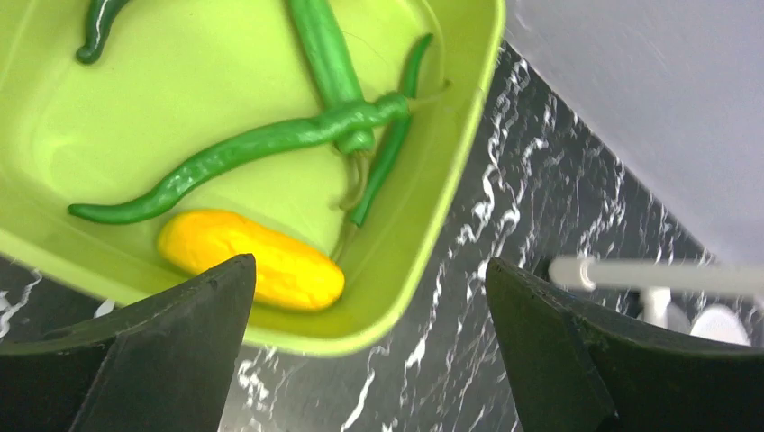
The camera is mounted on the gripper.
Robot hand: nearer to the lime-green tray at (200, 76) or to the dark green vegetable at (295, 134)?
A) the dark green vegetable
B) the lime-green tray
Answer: A) the dark green vegetable
